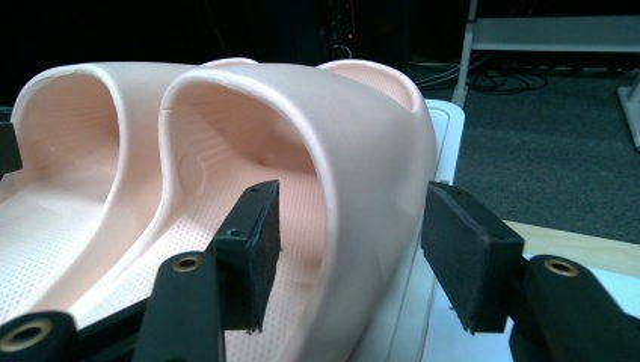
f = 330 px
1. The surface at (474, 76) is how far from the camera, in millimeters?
about 1949 mm
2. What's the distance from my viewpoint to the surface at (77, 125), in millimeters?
about 185 mm
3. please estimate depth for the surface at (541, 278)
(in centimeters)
about 6.2 cm
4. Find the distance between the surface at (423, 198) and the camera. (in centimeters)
about 14.9 cm
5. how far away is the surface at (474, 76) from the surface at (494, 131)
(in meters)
about 0.570 m
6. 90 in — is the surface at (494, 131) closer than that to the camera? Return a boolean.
true
